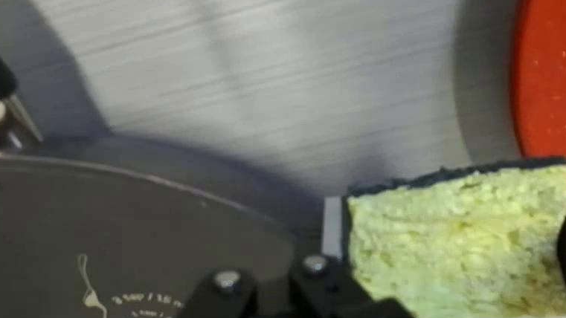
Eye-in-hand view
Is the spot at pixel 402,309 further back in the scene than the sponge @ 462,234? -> no
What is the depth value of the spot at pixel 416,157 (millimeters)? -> I'd say 233 millimeters.
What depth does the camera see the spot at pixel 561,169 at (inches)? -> 5.5 inches, roughly.
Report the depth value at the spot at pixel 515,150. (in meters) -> Estimated at 0.223 meters.
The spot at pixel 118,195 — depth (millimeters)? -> Estimated at 268 millimeters.
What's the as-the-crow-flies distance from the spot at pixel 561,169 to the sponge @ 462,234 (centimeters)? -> Straight line: 3.2 centimeters.
